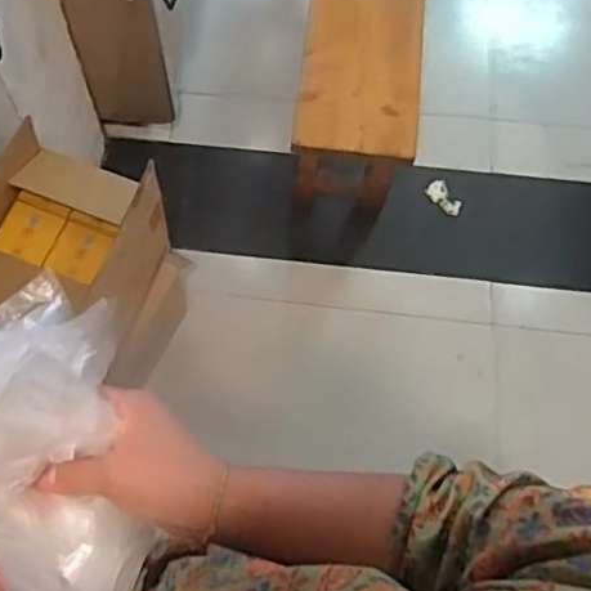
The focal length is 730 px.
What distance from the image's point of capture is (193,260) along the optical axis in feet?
5.508

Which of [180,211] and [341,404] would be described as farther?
[180,211]

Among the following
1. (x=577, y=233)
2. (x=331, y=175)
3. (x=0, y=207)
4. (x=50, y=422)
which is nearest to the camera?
(x=50, y=422)

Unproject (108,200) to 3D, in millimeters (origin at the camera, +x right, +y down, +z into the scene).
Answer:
(-332, -170, 1261)

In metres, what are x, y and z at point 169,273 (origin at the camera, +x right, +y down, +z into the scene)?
(-0.249, -0.045, 1.417)

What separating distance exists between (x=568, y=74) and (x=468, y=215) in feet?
1.771

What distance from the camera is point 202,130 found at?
5.975 ft

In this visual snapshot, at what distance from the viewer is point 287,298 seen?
1.720m

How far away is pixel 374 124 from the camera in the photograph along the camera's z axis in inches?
54.04

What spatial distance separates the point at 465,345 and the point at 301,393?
378 mm

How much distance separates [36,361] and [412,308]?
1374 millimetres

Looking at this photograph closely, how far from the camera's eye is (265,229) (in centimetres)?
190.2

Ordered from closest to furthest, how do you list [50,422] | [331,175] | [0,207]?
[50,422]
[0,207]
[331,175]

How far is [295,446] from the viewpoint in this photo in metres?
1.693

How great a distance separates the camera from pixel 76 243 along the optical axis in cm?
115.2

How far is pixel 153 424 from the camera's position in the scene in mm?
489

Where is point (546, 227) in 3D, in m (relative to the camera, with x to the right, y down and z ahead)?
(0.588, -0.169, 1.818)

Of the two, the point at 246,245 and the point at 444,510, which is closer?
the point at 444,510

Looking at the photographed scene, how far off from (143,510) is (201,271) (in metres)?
1.218

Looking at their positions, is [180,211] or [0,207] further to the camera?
[180,211]

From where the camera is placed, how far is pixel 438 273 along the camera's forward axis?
178.6cm

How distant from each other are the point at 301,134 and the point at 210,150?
55.1 cm

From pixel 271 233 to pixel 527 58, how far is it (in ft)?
2.724
